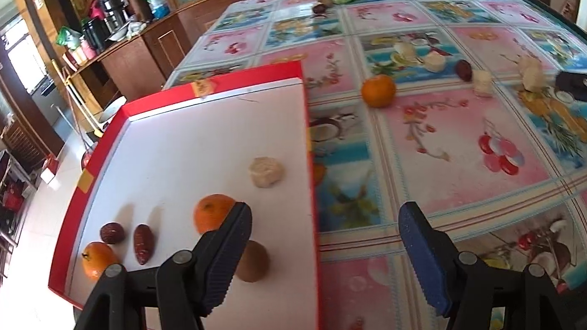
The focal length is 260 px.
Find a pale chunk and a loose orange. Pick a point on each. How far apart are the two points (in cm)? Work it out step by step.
Pale chunk: at (265, 172), depth ≈ 17.6 cm
Loose orange: at (378, 91), depth ≈ 21.1 cm
Offset across the image ≈ 10.8 cm
Depth offset = 21.1 − 17.6 = 3.5 cm
Distance = √(offset across the image² + depth offset²) = √(10.8² + 3.5²) = 11.4 cm
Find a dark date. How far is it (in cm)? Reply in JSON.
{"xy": [464, 70], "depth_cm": 23.1}
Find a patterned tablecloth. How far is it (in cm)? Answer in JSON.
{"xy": [452, 158], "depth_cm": 17.5}
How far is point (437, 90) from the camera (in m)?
0.23
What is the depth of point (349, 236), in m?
0.15
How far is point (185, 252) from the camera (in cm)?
7.1
